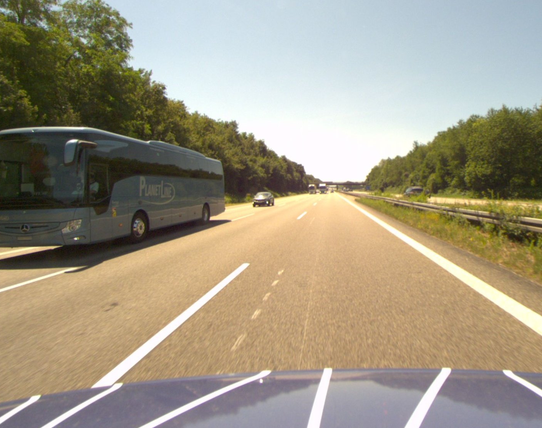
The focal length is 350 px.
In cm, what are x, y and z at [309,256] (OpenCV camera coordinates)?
(102, 106, 876)

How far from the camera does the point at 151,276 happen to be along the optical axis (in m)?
7.83

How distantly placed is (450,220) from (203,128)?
148ft

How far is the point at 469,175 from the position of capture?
60550mm

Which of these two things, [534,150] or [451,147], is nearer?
[534,150]

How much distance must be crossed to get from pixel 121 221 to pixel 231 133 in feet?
207

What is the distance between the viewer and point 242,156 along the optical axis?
2752 inches

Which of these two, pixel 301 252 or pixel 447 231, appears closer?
pixel 301 252

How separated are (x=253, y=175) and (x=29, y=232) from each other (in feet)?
219

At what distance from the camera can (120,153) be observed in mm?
11241

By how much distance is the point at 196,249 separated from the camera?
1108cm

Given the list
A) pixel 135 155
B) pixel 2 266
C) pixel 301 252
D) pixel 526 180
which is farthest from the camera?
pixel 526 180

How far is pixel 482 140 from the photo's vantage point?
200 feet

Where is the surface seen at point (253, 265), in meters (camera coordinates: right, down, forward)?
(-0.33, 1.16, 8.18)

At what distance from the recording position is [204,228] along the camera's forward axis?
17178 mm

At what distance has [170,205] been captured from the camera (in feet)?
46.8

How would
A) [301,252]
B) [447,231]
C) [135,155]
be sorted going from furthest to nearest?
1. [135,155]
2. [447,231]
3. [301,252]

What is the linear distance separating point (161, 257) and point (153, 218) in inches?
129

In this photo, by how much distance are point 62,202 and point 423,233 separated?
35.5 feet

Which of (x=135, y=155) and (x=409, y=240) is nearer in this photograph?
(x=409, y=240)

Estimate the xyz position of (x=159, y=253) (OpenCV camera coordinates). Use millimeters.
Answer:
(-3025, 1106, 10694)

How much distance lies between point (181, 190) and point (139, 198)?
3.29 metres

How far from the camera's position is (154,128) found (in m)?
43.1
